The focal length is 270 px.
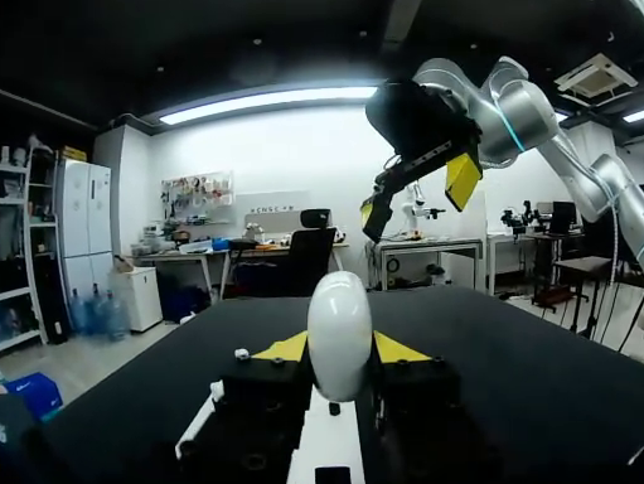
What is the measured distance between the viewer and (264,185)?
3.154 meters

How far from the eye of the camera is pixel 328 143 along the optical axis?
3100mm

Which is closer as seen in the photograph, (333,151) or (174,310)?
(174,310)

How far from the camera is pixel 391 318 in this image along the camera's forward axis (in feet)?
1.624

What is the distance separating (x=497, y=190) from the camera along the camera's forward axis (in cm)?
291.8

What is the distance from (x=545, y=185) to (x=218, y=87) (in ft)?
15.763

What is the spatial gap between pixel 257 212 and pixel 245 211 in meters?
0.168

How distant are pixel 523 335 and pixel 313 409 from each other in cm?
33.5

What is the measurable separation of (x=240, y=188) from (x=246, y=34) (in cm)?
193.2

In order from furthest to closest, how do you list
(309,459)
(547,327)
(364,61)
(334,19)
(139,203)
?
(139,203) > (364,61) > (334,19) > (547,327) > (309,459)

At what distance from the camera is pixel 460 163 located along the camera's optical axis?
171 mm

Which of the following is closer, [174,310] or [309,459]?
[309,459]

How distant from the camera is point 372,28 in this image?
2.307 m

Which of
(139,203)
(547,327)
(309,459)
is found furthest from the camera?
(139,203)

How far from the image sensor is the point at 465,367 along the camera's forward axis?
0.902 ft

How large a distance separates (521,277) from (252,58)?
4.599 m

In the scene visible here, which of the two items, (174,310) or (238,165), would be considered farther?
(238,165)

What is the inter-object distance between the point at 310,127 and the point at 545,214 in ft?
10.524

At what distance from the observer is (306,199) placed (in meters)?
3.105

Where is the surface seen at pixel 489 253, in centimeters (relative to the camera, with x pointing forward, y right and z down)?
(256.8, 187.7, 14.8)

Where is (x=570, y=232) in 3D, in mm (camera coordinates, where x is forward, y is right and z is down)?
(1780, 2452, -72)

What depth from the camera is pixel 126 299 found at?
207.7cm

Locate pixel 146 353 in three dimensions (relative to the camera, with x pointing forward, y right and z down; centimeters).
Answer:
(34.8, -29.9, 18.7)
